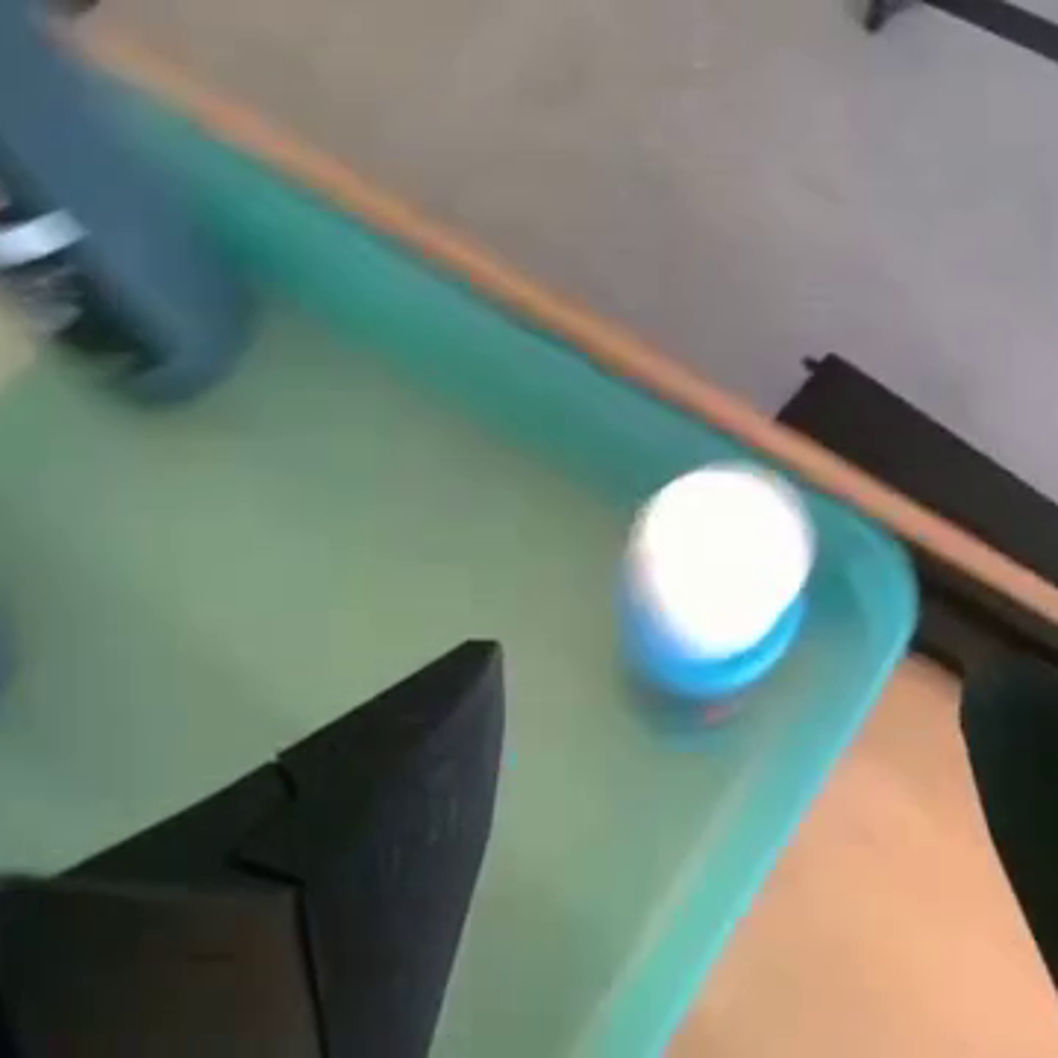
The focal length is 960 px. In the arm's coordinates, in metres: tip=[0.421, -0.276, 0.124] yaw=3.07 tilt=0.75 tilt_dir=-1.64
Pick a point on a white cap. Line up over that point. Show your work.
White cap: at (718, 583)
Going straight down, the gripper lands at: (698, 805)
Gap right in the picture ≈ -0.001 m
Gap up in the picture ≈ 0.025 m
Picture right, in the arm's axes = (cos(yaw), sin(yaw)) = (cos(3.07), sin(3.07)) = (-0.997, 0.072)
Picture up, in the arm's axes = (-sin(yaw), cos(yaw)) = (-0.072, -0.997)
Move = gap right · picture right + gap up · picture up = -0.001 · (-0.997, 0.072) + 0.025 · (-0.072, -0.997) = (-0.001, -0.025) m
Target = tip + move = (0.421, -0.276) + (-0.001, -0.025) = (0.420, -0.301) m
Distance to move = √((-0.001)² + (-0.025)²) = 0.025 m
Already lined up (within 0.02 m)? 0.025 ≥ 0.02, so no
